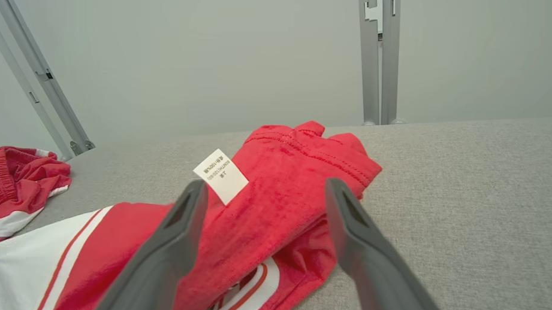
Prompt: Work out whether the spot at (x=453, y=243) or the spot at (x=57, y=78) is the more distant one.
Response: the spot at (x=57, y=78)

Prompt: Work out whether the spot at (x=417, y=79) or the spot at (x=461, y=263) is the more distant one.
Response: the spot at (x=417, y=79)

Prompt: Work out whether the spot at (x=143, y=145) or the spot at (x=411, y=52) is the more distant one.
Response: the spot at (x=411, y=52)

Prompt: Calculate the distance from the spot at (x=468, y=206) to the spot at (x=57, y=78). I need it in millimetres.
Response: approx. 1152 millimeters

